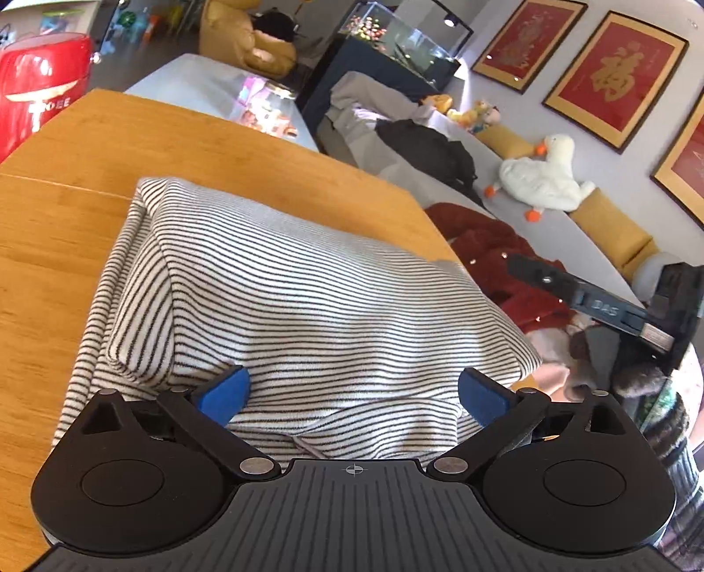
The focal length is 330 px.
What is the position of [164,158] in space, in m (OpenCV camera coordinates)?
(-0.189, -0.142, 0.266)

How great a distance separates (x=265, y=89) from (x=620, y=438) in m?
0.915

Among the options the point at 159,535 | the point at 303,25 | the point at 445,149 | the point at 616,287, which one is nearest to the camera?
the point at 159,535

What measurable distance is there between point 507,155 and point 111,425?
206.1cm

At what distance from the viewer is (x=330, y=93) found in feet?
7.257

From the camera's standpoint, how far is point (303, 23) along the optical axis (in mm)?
3456

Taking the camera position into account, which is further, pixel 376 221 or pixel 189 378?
pixel 376 221

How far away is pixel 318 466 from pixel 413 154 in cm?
156.2

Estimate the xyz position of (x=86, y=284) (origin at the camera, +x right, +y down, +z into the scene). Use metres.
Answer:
(-0.153, -0.010, 0.140)

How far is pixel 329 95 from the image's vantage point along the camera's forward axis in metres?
2.221

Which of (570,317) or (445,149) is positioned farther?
(445,149)

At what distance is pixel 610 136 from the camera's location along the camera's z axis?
120.4 cm

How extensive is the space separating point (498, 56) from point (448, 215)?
7.077 feet

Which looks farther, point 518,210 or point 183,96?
point 518,210

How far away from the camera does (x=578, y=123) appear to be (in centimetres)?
138.8

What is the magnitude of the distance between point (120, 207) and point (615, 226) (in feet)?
5.659

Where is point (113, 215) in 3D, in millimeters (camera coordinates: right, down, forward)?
(-175, -62, 185)

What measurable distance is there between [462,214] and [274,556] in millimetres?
1103

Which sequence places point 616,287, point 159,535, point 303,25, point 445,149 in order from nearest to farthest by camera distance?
1. point 159,535
2. point 616,287
3. point 445,149
4. point 303,25

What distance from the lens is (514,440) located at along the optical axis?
0.071m

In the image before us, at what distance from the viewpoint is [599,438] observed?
0.197 ft

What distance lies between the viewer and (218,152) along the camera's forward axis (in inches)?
12.92

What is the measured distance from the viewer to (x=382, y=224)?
42.7 cm
